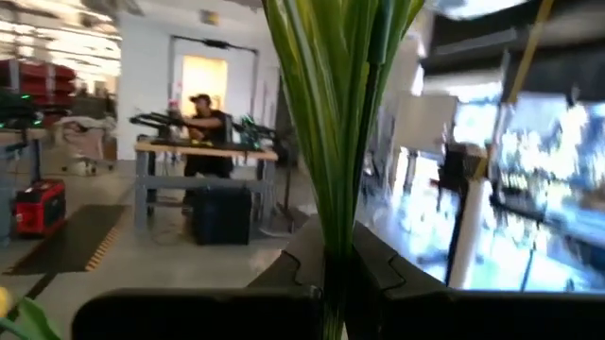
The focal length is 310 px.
| the surface at (41, 233)–the surface at (178, 46) distance | 2.72 metres |
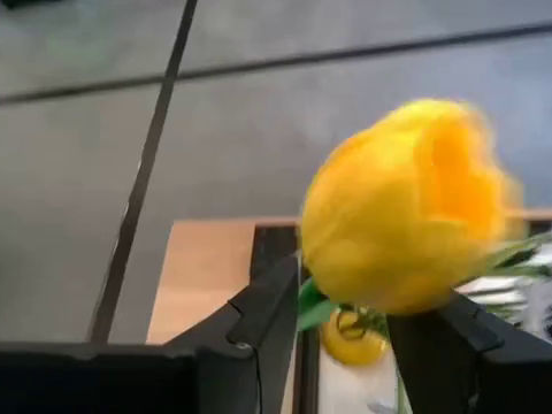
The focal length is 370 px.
| the surface at (246, 359)–the surface at (449, 366) distance | 0.04 metres |
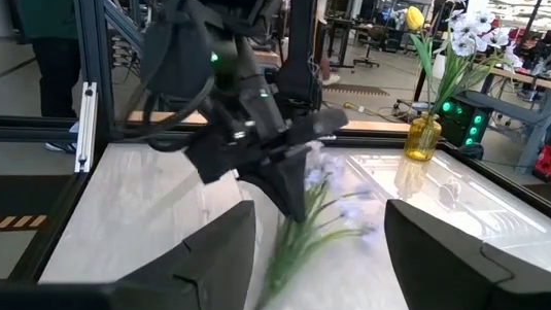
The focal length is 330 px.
| the surface at (213, 304)–the surface at (1, 237) distance | 1.78 metres |
